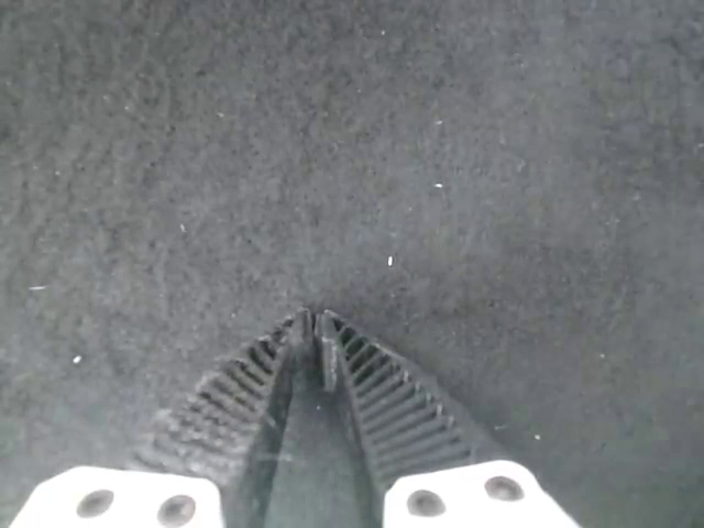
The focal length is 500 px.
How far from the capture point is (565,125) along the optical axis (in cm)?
13.1

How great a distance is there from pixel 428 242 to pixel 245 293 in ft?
0.16

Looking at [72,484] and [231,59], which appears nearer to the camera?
[72,484]

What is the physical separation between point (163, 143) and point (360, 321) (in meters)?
0.07

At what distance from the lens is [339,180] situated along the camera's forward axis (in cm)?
12.8

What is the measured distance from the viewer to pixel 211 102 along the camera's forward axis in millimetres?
125

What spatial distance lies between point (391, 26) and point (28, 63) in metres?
0.09

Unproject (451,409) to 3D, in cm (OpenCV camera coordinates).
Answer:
(2.0, 2.9, 9.5)

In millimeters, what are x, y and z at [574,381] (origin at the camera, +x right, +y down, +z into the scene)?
(61, 33, 134)

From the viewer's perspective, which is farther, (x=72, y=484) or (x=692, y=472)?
(x=692, y=472)

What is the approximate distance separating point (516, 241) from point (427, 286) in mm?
26

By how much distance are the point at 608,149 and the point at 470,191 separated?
38mm

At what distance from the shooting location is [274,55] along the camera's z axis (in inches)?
4.98

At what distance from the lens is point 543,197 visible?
0.434 feet

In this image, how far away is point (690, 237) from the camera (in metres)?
0.13

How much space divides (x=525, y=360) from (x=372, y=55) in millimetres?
90

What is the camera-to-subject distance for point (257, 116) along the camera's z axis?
0.418 ft

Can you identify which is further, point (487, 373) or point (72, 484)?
point (487, 373)

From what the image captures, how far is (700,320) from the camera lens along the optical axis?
0.13 meters

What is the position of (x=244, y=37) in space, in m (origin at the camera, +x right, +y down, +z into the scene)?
(-0.025, -0.055, 0.126)

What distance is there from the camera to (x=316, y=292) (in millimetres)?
129
